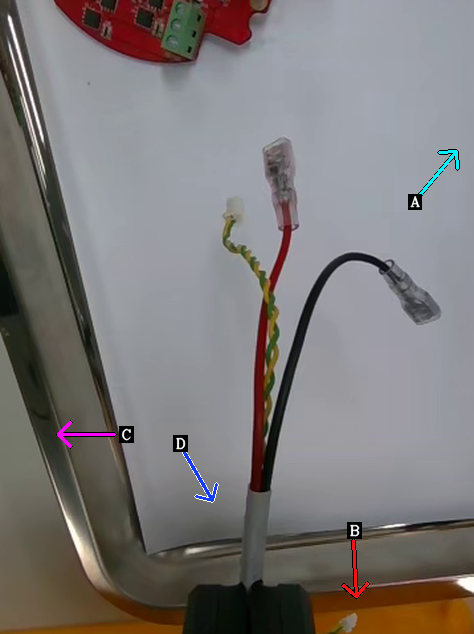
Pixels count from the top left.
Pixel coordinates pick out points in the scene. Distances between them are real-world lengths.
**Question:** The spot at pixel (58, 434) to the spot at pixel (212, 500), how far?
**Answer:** Around 0.079m

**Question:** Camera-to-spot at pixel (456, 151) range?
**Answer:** Around 0.196m

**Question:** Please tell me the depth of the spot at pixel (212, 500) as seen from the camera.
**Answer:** Around 0.241m

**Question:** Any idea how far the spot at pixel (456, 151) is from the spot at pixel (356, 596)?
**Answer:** Around 0.187m

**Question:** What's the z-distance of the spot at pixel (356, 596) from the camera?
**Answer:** Around 0.219m

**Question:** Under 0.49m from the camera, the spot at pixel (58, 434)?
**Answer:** Yes

